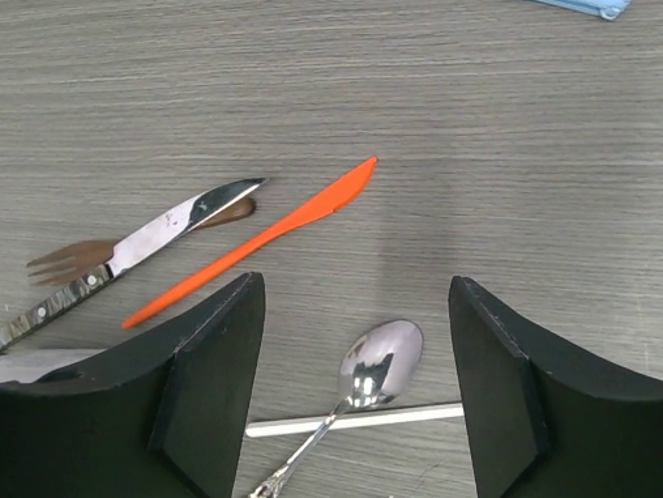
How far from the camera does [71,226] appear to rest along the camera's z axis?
13.63 inches

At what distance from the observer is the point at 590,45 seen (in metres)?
0.246

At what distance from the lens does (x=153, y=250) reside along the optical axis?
1.030 ft

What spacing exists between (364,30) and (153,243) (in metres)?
0.177

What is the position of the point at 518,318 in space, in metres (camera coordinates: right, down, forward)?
(0.040, 0.015, 0.107)

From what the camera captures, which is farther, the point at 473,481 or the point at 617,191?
the point at 473,481

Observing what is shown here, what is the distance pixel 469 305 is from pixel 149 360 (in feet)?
0.242

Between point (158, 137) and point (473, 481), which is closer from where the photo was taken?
point (473, 481)

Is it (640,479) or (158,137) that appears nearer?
(640,479)

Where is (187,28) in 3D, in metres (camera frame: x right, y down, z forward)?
(-0.090, -0.138, 0.319)

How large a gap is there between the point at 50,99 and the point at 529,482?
377 millimetres

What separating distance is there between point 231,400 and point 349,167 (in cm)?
18.8

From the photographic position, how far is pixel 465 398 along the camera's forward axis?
129 millimetres

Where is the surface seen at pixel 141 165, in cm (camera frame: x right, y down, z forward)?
(-12.0, -5.3, 32.9)

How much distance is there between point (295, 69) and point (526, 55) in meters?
0.129

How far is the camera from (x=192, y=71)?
318 millimetres

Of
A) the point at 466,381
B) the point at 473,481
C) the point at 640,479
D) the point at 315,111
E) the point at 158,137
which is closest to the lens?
the point at 640,479

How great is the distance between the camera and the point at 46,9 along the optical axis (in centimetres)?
35.3

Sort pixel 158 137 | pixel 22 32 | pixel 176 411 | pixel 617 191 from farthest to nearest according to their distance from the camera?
pixel 22 32 > pixel 158 137 > pixel 617 191 > pixel 176 411

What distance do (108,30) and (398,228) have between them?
234 millimetres

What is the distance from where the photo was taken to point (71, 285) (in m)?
0.332

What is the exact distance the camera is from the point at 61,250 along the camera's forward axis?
346 mm

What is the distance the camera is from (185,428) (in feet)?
0.296
